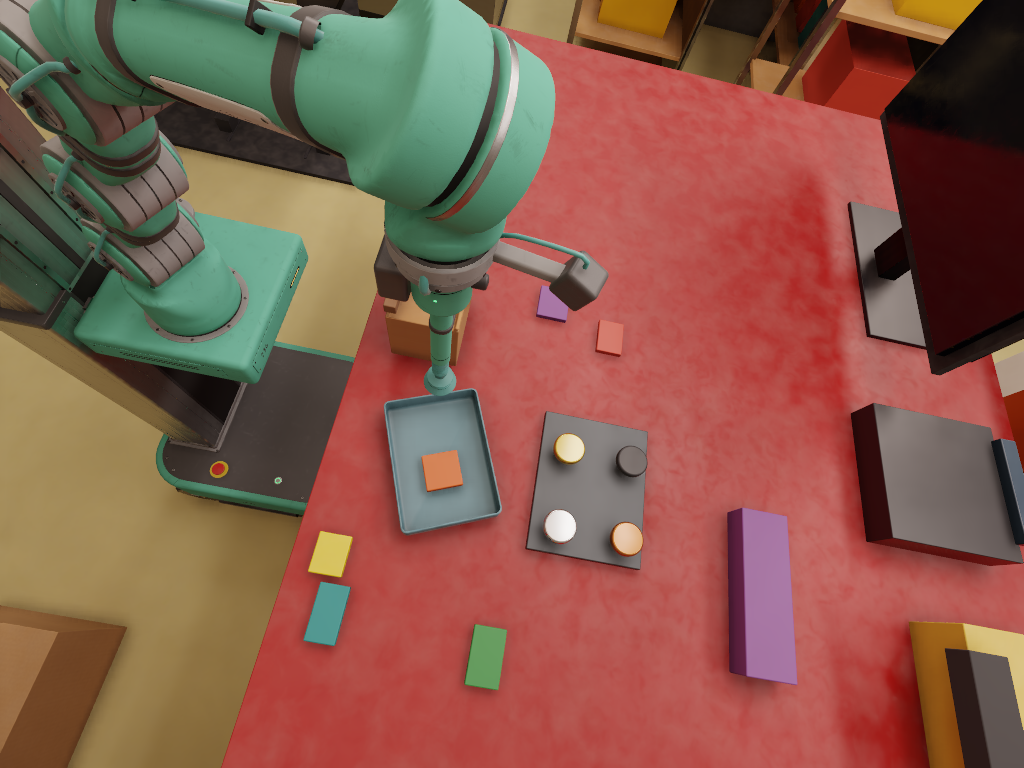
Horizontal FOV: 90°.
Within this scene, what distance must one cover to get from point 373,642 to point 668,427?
61.0 cm

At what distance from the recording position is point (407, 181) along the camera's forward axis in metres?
0.215

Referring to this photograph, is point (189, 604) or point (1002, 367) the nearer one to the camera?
point (189, 604)

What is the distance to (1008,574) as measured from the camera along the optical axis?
0.923m

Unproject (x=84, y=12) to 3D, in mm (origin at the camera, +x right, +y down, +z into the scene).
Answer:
(-247, -215, 295)

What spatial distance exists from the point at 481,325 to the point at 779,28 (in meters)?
2.830

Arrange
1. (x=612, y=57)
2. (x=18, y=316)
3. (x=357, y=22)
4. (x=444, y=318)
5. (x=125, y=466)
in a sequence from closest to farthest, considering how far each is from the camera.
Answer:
(x=357, y=22) → (x=444, y=318) → (x=18, y=316) → (x=612, y=57) → (x=125, y=466)

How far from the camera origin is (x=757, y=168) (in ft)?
4.131

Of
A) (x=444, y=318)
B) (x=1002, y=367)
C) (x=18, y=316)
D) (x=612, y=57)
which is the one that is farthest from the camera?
(x=1002, y=367)

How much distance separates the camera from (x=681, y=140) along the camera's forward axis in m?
1.262

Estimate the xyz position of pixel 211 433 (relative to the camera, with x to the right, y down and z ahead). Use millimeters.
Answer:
(-831, 137, 1411)

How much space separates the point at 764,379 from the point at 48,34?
3.550 ft

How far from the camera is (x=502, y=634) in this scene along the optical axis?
0.762 m

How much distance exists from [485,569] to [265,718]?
13.90 inches

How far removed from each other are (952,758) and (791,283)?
2.822ft

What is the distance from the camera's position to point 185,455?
1.440m

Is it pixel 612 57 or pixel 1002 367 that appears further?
pixel 1002 367

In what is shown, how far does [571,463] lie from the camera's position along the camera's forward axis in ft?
2.791

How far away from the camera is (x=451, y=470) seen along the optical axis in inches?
33.26

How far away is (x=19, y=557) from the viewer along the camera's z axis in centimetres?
151.2

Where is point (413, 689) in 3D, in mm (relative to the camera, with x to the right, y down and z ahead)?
(-141, 437, 729)

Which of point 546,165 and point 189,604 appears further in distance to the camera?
point 189,604

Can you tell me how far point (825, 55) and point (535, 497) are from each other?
6.428 feet
